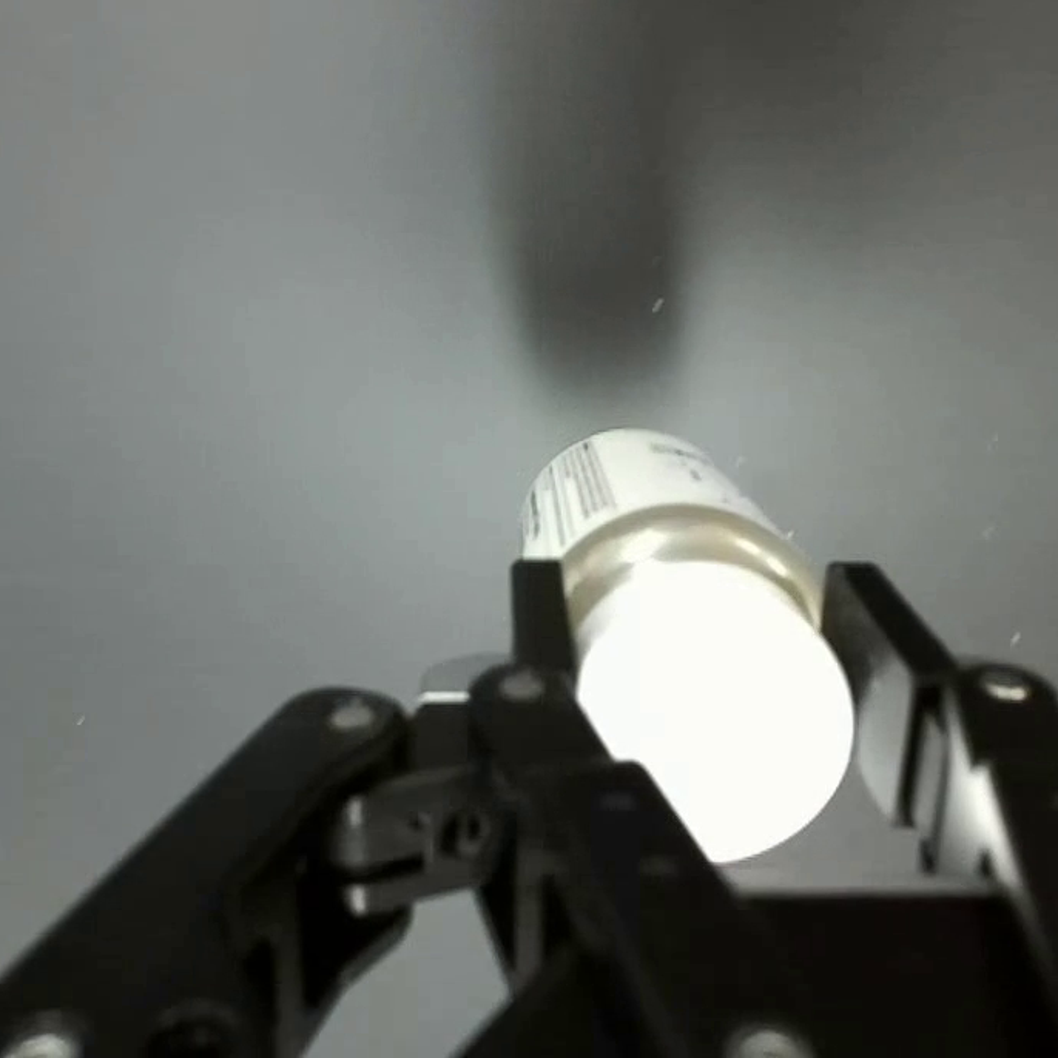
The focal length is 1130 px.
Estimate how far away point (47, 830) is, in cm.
41.3
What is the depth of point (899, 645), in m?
0.139
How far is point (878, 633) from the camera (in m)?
0.144
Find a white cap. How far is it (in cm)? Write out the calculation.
Location: (714, 685)
Edges: (619, 587), (823, 806)
Size in pixels = √((823 − 619)² + (806 − 587)²) = 299 px
Real size ≈ 4.1 cm
Depth = focal length × real size / size in pixels = 1130 × 4.1 / 299 = 15.5 cm
